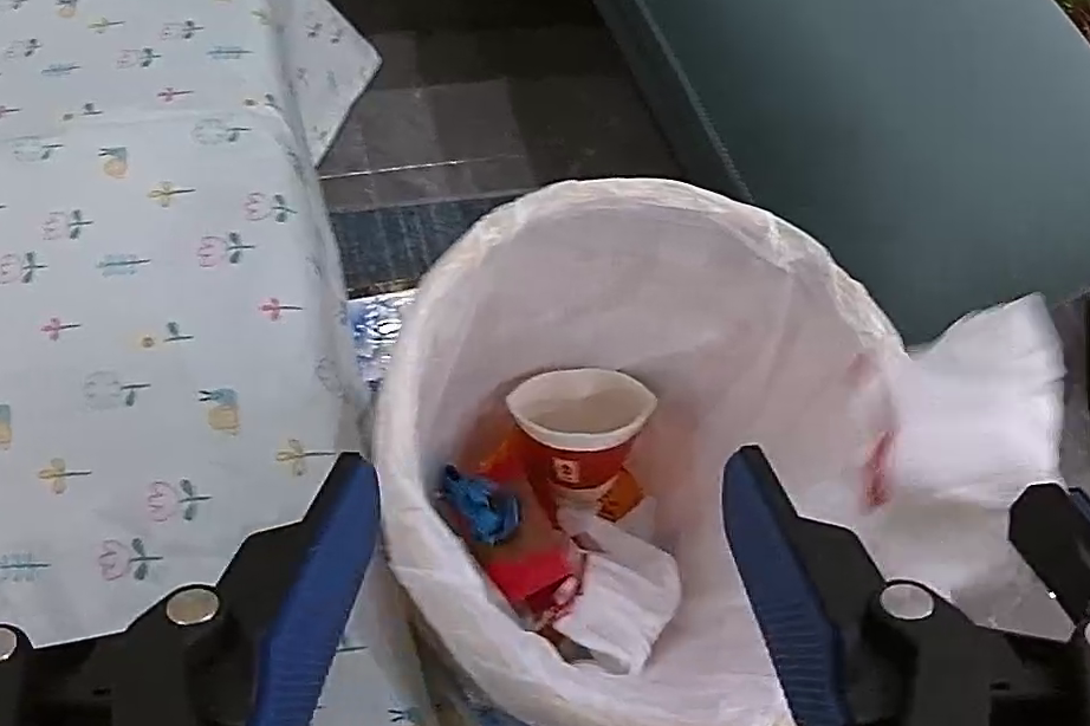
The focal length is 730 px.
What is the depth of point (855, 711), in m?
0.06
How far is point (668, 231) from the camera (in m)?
0.34
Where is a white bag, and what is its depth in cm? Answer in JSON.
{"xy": [711, 299], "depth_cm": 37.6}
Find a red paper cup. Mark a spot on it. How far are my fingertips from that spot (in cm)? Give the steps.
Where the fingertips would meet: at (545, 460), depth ≈ 13.1 cm
Red paper cup: at (579, 417), depth ≈ 43.7 cm
Forward = object depth - fingertip depth = 43.7 - 13.1 = 30.6 cm
Right of the fingertips ≈ 2.0 cm
Down from the fingertips ≈ 5.5 cm
Total distance = sqrt(forward^2 + right^2 + down^2) = sqrt(30.6^2 + 2.0^2 + 5.5^2) = 31.2 cm
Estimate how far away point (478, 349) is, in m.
0.37
